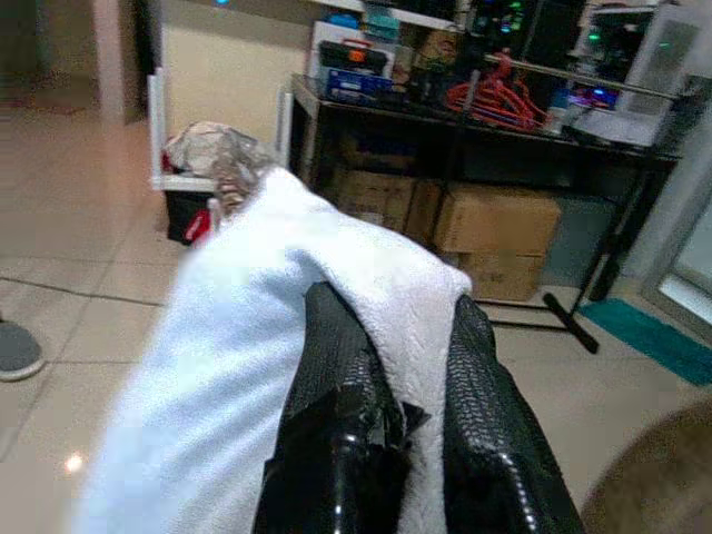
Query: distance point (177, 442) and the white fabric near (213, 379)
Measure in cm. Just the number.
Result: 1.7
Query: Can you tell if point (362, 286) is closer to the camera than the white fabric near (213, 379)? (yes/no)
Result: yes
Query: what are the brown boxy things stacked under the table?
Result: cardboard boxes
Query: Which object has the greater depth, point (454, 304) or point (206, 333)?
Result: point (206, 333)
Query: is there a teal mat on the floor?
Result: yes, there's a teal mat lying on the floor on the right.
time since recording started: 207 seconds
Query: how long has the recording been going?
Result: it's been going for 207 seconds.
Query: Is point (389, 372) farther from the camera than point (177, 442), or is it the other way around?
Result: point (177, 442)
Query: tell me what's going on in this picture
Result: a black gripper is holding a white cloth above a shiny tiled floor, with a cluttered dark table and some boxes in the background.
